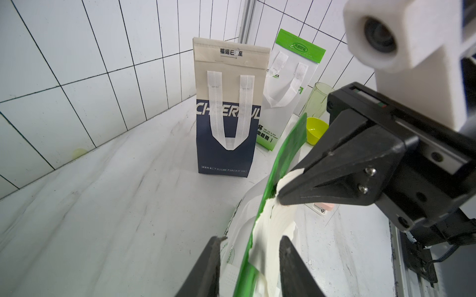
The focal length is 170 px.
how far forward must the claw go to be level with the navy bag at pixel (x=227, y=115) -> 24.5 centimeters
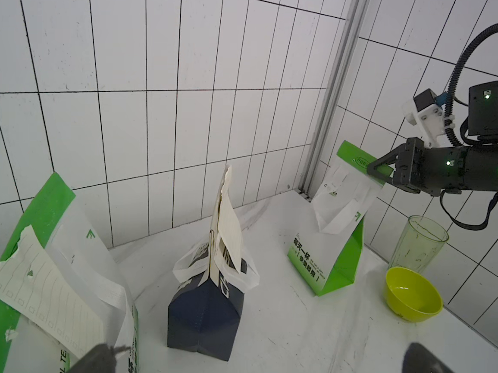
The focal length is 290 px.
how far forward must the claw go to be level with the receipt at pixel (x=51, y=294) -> 12.7 centimeters
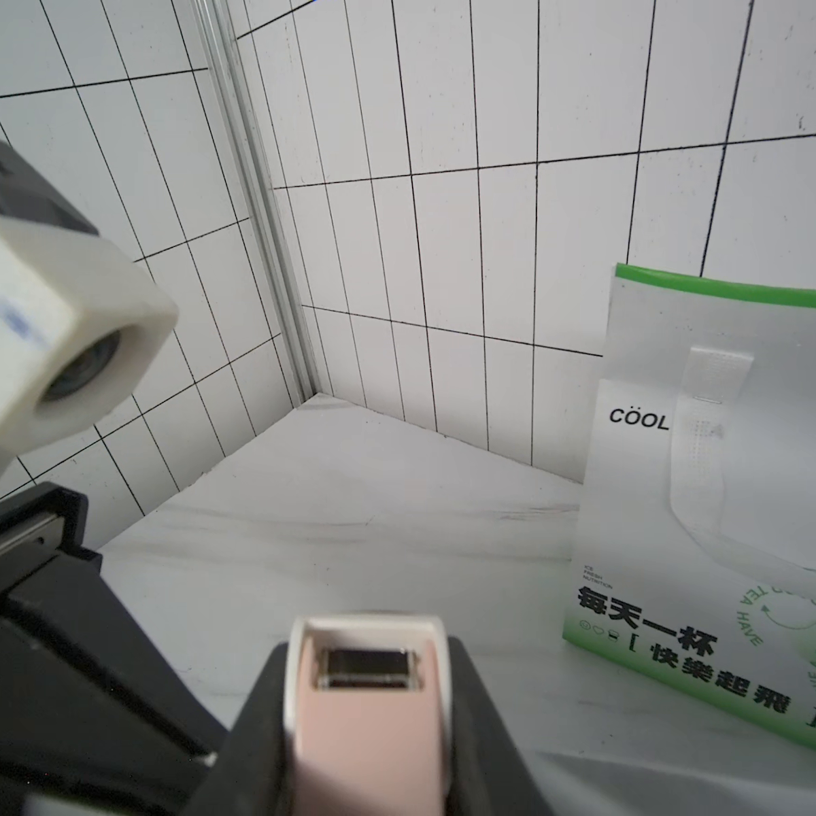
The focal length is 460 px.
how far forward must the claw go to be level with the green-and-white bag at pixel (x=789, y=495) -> 13.4 centimeters
